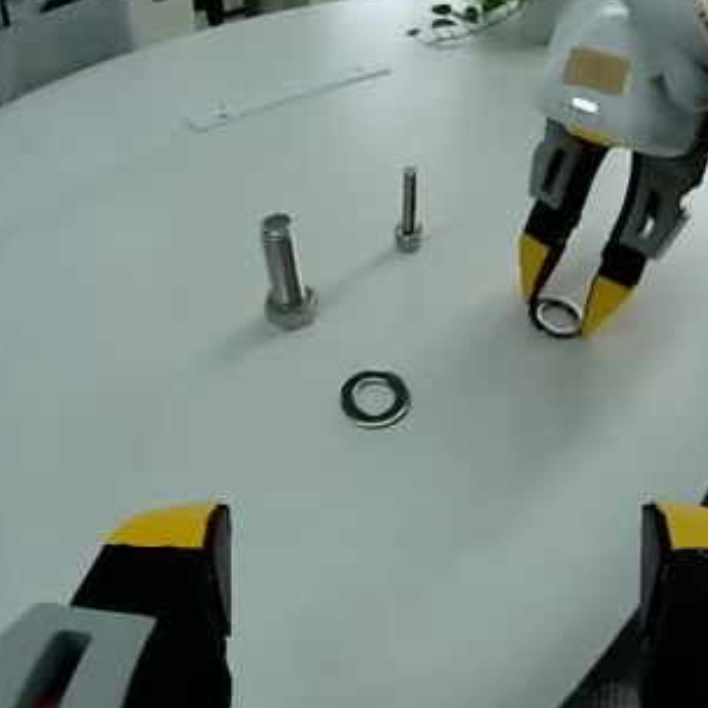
Give your best guess for how wide the washer at (361, 379) is. Report lengths in cm.
Around 3.5cm
